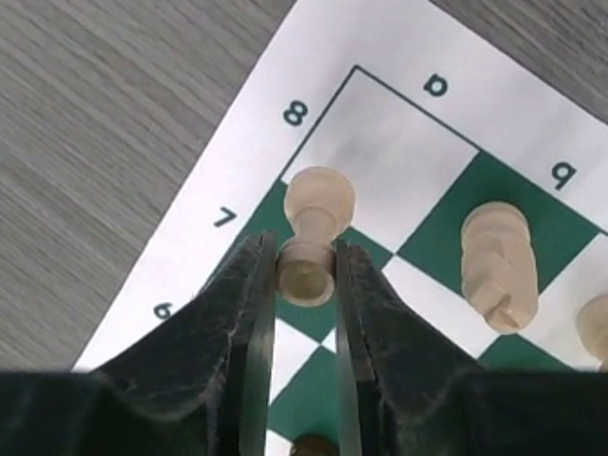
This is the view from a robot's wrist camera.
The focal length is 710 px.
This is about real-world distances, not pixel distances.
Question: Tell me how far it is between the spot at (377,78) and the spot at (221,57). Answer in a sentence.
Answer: It's about 3.9 cm.

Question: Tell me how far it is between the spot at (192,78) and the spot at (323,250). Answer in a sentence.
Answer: It's about 6.2 cm.

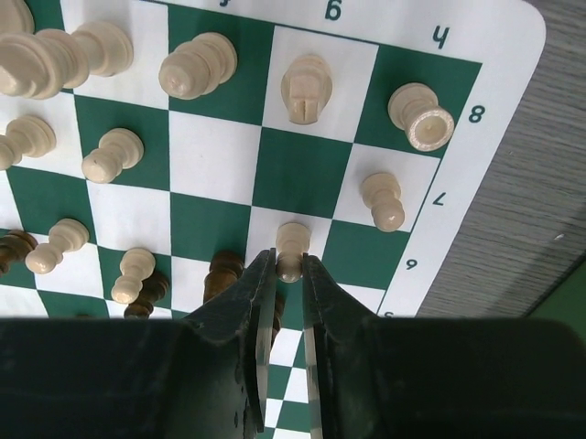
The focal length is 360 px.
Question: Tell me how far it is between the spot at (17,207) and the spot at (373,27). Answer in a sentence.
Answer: It's about 17.5 cm.

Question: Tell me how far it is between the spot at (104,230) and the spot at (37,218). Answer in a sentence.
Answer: It's about 3.3 cm.

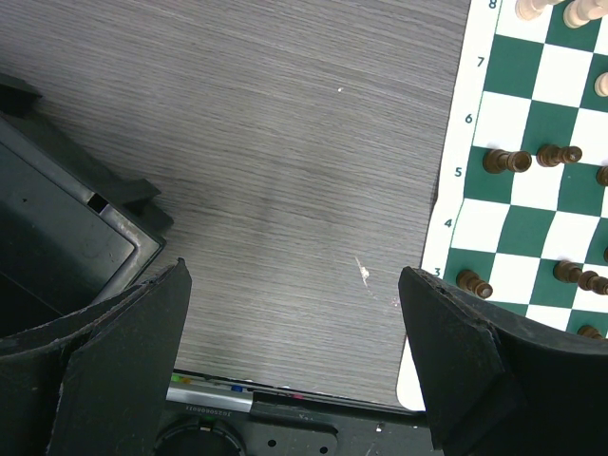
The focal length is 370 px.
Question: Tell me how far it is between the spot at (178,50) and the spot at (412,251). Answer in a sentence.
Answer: It's about 20.4 cm.

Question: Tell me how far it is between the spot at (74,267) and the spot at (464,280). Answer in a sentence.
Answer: It's about 26.8 cm.

